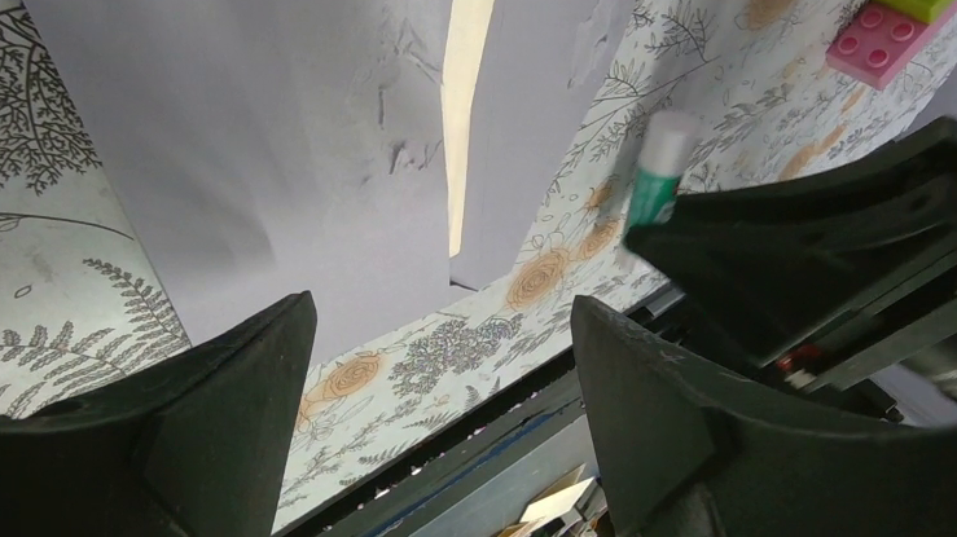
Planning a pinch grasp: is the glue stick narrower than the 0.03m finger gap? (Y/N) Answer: Y
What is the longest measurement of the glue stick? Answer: 0.052m
